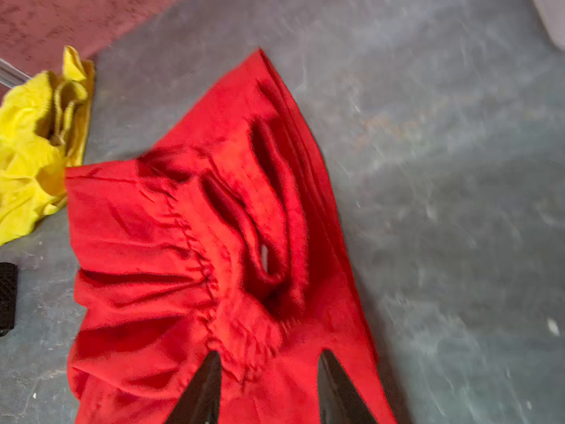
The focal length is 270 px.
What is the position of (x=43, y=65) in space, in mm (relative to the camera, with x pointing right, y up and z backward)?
(-568, 325, -597)

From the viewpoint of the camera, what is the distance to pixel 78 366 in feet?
0.611

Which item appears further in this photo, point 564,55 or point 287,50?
point 287,50

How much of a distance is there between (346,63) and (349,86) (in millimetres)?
24

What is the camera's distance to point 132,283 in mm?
233

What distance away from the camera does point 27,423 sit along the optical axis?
0.309 m

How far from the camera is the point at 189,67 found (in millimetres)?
359

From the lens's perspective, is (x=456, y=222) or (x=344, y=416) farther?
(x=456, y=222)

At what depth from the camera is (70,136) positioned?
425 mm

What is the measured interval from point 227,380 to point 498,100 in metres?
0.242

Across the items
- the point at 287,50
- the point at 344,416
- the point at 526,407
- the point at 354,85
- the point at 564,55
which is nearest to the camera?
the point at 344,416

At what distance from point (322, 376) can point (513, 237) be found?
152mm

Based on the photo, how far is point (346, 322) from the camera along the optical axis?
182 mm

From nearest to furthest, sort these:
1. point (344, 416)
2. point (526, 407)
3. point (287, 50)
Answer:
point (344, 416)
point (526, 407)
point (287, 50)

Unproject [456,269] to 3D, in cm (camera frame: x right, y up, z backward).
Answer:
(10.8, -3.4, -17.5)

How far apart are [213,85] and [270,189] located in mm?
191

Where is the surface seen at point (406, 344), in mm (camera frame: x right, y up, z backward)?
(78, -79, -175)

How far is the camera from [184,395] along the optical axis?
7.1cm

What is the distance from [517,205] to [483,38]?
120 millimetres

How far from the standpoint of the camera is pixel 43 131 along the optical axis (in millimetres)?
422

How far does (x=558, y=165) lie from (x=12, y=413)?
0.607 meters

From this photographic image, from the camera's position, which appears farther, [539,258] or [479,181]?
[479,181]

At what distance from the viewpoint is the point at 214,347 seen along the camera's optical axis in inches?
6.33
